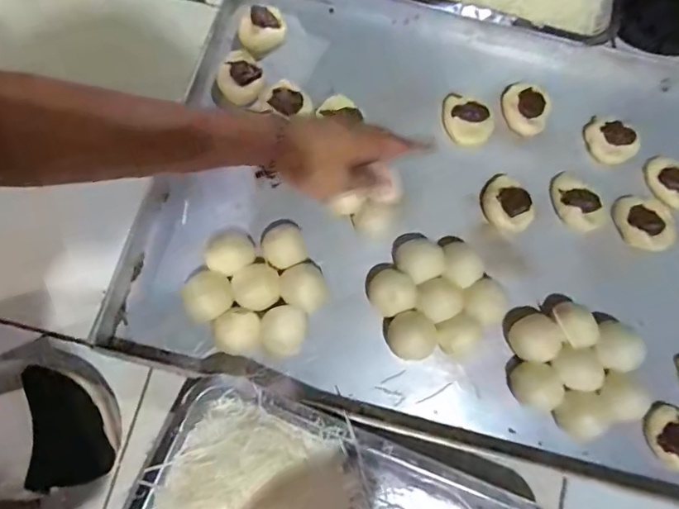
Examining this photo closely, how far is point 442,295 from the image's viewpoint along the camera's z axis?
471mm

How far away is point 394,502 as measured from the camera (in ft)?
1.435

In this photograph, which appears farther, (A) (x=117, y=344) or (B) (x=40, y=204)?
(B) (x=40, y=204)

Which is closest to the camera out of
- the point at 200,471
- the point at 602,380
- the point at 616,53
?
the point at 200,471

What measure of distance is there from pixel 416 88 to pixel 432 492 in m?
0.448

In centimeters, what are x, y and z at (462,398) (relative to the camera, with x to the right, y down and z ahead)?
(11.6, 13.6, 46.7)

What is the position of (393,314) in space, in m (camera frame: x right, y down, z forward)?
(0.051, 0.057, 0.471)

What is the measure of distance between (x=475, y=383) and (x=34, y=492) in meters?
0.399

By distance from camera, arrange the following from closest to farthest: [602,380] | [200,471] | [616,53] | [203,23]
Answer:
[200,471], [602,380], [616,53], [203,23]

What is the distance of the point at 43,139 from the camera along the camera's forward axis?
1.038 ft

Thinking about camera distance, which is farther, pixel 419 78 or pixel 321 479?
pixel 419 78

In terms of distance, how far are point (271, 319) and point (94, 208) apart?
292mm

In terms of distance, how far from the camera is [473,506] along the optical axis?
42.8 cm

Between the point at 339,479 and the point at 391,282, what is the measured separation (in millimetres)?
183

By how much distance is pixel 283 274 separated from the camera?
47.6 centimetres

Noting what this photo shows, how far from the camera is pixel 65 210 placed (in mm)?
584

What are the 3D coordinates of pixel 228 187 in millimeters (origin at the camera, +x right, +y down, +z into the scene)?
(-115, -69, 514)

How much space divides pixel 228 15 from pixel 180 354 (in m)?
0.373

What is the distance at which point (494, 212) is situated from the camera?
507 millimetres

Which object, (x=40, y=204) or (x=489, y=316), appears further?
(x=40, y=204)

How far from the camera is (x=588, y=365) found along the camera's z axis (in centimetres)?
46.3

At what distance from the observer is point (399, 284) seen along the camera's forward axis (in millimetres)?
475

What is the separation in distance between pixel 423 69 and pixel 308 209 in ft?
0.751
